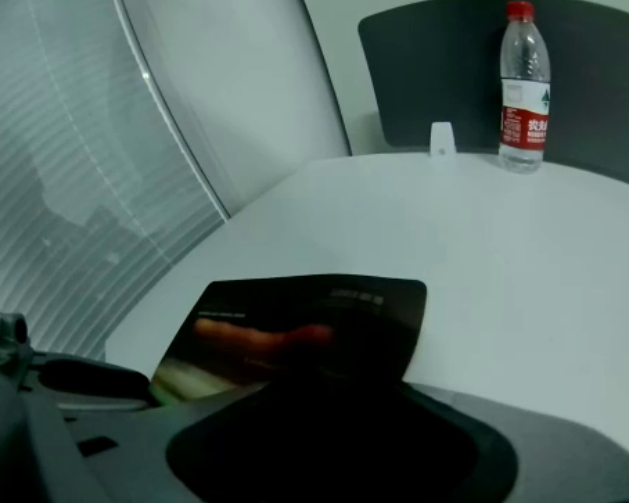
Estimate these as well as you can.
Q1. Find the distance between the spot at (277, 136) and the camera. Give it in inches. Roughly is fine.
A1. 19 in

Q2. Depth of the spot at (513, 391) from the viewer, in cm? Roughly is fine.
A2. 6 cm

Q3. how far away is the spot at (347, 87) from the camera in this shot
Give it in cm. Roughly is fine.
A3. 49 cm

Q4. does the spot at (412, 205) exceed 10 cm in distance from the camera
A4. yes

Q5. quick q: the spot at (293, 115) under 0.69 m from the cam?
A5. yes

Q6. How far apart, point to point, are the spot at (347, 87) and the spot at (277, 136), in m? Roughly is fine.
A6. 0.23 m

